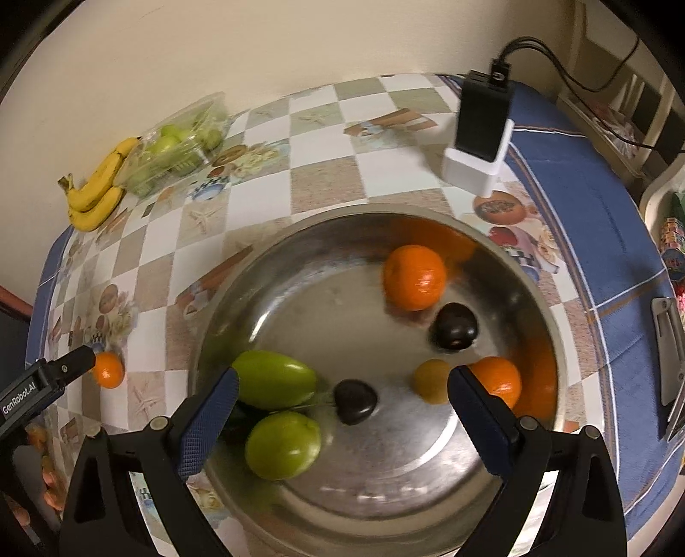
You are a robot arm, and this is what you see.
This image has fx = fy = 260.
3D distance between the surface at column 237, row 369 and the surface at column 342, row 170 = 19 cm
3D distance between the surface at column 195, row 141 and the surface at column 448, row 461 = 40 cm
3D distance between the surface at column 488, row 250 and the surface at column 150, row 300 = 29 cm
the surface at column 479, row 302 camera depth = 15 cm
the surface at column 448, row 461 vs the surface at column 342, row 170 nearer camera = the surface at column 448, row 461
the surface at column 195, row 141 vs the surface at column 237, row 369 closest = the surface at column 237, row 369
viewer distance to the surface at column 488, row 250 = 14 cm
distance camera to the surface at column 150, row 300 = 21 cm
